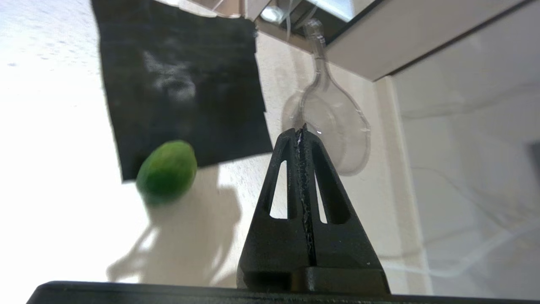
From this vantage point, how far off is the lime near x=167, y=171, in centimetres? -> 31.6 cm
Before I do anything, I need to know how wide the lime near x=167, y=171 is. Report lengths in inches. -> 3.1 in
